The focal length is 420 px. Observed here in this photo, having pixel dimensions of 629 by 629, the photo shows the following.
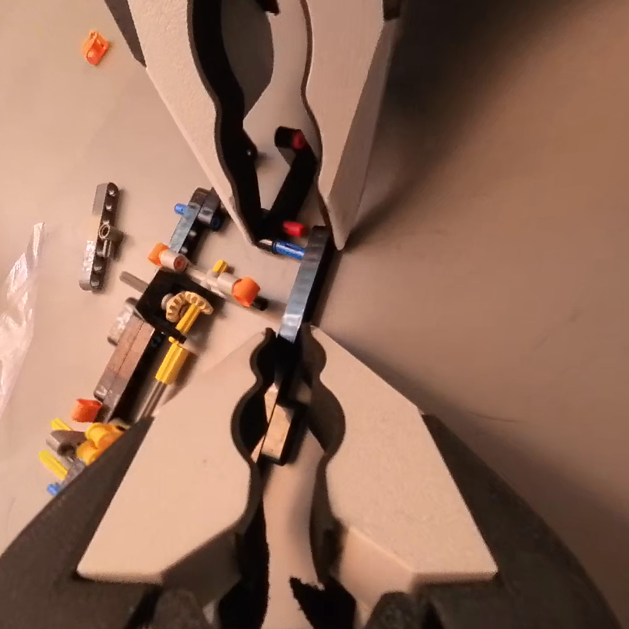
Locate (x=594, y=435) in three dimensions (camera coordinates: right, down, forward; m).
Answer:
(0.075, 0.034, 0.113)

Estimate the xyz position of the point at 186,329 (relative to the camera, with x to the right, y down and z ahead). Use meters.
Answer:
(-0.052, 0.008, 0.164)

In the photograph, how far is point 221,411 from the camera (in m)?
0.09

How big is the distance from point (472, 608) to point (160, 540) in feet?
0.16

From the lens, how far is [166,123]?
0.718 feet

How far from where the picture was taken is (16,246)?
0.786ft

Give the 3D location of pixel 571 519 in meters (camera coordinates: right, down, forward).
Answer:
(0.068, 0.056, 0.108)

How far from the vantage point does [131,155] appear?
0.729ft

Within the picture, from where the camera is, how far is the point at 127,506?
0.07 metres

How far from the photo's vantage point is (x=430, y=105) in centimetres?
16.5

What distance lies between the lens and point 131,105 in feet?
0.77

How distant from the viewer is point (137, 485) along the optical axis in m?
0.07

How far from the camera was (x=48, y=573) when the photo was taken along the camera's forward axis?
0.06 m
